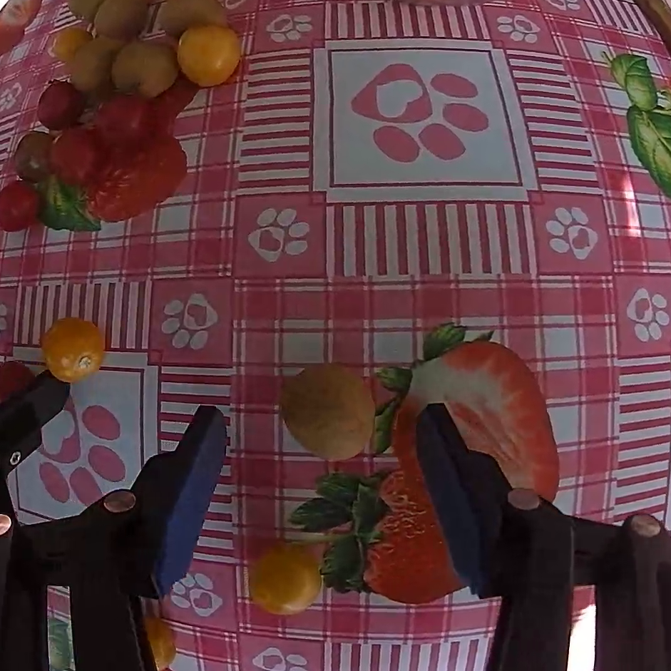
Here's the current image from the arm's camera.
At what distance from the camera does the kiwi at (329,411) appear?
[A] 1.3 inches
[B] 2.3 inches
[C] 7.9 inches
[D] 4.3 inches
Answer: [D]
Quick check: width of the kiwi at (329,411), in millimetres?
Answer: 26 millimetres.
